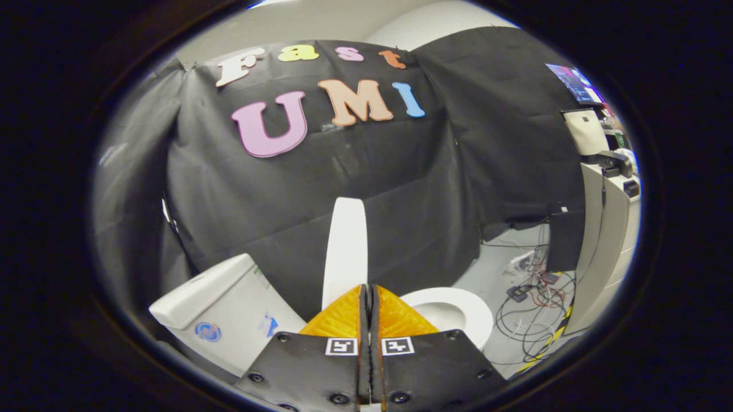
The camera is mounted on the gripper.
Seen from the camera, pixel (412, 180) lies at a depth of 89.3 cm.
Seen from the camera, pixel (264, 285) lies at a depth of 38.0 cm.
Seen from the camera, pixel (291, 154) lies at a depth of 63.0 cm.
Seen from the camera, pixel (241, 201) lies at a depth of 54.6 cm.
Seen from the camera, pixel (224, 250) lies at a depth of 49.3 cm.
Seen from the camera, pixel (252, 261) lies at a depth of 39.3 cm.
